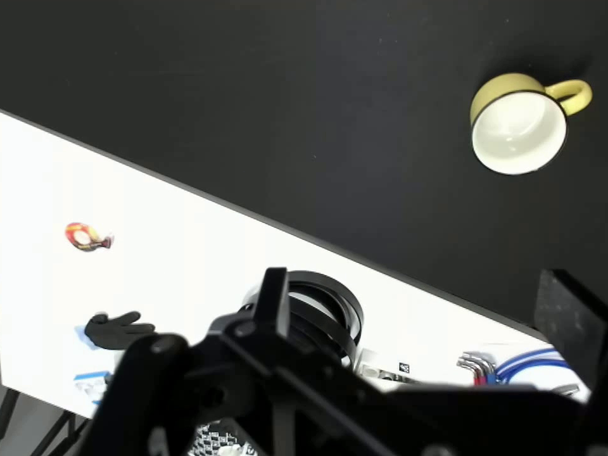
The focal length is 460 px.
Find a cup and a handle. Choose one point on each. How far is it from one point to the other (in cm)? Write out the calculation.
Cup: pixel (521, 111), depth ≈ 47.8 cm
Handle: pixel (575, 89), depth ≈ 50.0 cm
Difference across the image ≈ 7.3 cm
Depth difference = 50.0 − 47.8 = 2.2 cm
Straight-line distance = √(difference across the image² + depth difference²) = √(7.3² + 2.2²) = 7.6 cm
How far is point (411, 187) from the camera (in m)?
0.644
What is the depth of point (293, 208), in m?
0.703
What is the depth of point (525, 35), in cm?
51.2
